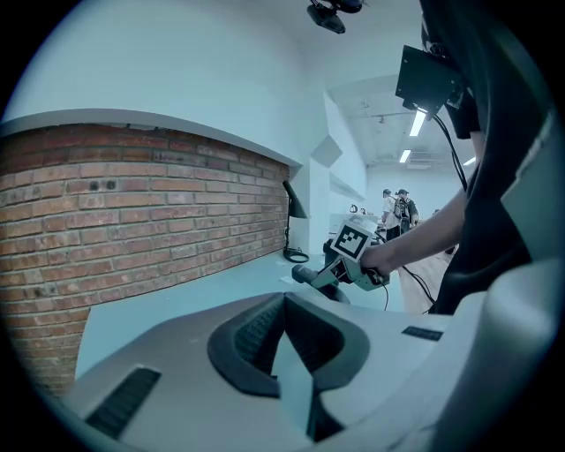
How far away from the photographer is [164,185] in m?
0.425

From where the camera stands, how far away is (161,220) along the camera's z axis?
0.430 meters

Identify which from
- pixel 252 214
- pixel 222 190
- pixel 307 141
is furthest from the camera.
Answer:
pixel 307 141

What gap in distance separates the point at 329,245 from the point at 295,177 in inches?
27.43

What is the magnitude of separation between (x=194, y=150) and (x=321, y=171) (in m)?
0.970

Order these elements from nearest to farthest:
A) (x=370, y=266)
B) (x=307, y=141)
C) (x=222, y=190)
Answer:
(x=370, y=266)
(x=222, y=190)
(x=307, y=141)

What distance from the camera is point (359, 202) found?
4.315 meters

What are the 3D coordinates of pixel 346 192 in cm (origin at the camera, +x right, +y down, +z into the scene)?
(135.0, -70.3, 265.4)

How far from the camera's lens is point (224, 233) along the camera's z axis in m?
0.666

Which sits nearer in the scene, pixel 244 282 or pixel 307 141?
pixel 244 282

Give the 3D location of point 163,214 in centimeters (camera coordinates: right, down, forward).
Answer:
(-48.5, -4.0, 43.4)

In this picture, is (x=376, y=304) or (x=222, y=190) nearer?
(x=376, y=304)

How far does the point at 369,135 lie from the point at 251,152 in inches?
151.47

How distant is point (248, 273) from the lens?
2.147 feet

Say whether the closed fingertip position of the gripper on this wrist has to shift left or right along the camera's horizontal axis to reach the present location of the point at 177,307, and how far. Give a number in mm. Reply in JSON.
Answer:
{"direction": "left", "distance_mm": 376}

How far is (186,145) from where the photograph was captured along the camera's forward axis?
1.517 feet

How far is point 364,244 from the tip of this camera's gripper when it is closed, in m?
0.184

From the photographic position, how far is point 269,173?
886mm

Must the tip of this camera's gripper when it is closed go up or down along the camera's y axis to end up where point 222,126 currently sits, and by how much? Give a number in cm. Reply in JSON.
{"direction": "up", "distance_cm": 46.5}

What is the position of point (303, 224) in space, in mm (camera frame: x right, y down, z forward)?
(155, -1, 1027)

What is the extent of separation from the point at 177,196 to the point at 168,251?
23.4cm

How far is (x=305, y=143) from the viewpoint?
0.907 metres

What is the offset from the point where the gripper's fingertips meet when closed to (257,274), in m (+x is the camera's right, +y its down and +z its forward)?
(-0.138, 0.199, 0.529)

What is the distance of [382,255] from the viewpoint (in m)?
0.222

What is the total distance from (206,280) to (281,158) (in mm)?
829

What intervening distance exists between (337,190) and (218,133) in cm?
215.0
